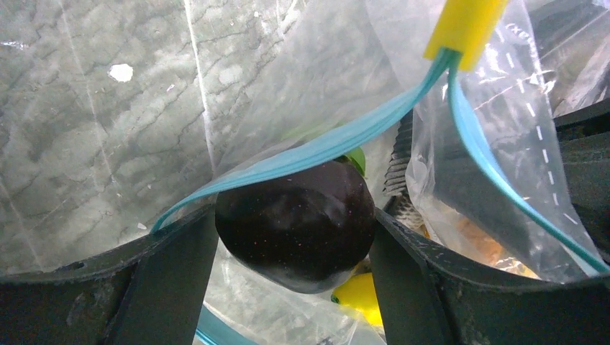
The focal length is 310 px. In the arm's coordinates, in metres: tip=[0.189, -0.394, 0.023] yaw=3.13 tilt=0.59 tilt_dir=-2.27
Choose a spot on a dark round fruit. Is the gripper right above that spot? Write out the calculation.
Dark round fruit: at (295, 221)
Spot straight below the gripper: (291, 210)
Offset right in the picture ~ -0.012 m
Offset up in the picture ~ 0.021 m (measured parallel to the ground, though from here the point appears below the landing spot)
Picture right, in the arm's axes = (cos(yaw), sin(yaw)) = (cos(3.13), sin(3.13)) = (-1.000, 0.012)
Picture up, in the arm's axes = (-sin(yaw), cos(yaw)) = (-0.012, -1.000)
Move = offset right * picture right + offset up * picture up = -0.012 * (-1.000, 0.012) + 0.021 * (-0.012, -1.000) = (0.012, -0.021) m
Target = tip + move = (0.189, -0.394) + (0.012, -0.021) = (0.201, -0.415) m
Distance to move = sqrt(0.012**2 + (-0.021)**2) = 0.024 m
Lined up (within 0.02 m)? 0.024 >= 0.02, so no
